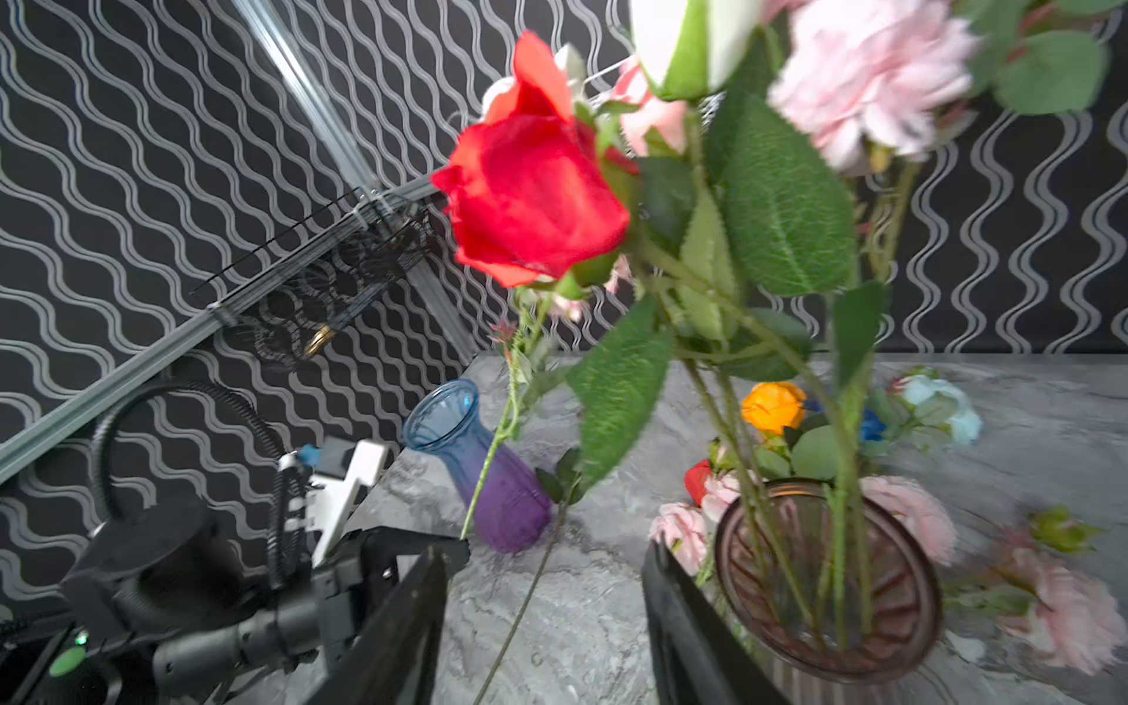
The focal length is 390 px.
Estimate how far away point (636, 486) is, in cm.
53.1
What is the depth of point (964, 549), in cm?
34.8
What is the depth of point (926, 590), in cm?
18.4
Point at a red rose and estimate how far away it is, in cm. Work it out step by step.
Location: (538, 216)
Endpoints: (449, 196), (593, 133)
Span in pixels = sqrt((593 - 449)^2 + (196 - 133)^2) = 157 px
Actual span ≈ 3.9 cm
Distance from the camera = focal length * actual span / span in pixels = 390 * 3.9 / 157 = 9.7 cm
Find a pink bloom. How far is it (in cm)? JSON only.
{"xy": [879, 54], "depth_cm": 12.7}
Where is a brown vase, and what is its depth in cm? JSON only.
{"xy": [875, 657], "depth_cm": 18.2}
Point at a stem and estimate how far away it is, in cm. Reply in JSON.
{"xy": [561, 515], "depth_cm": 54.0}
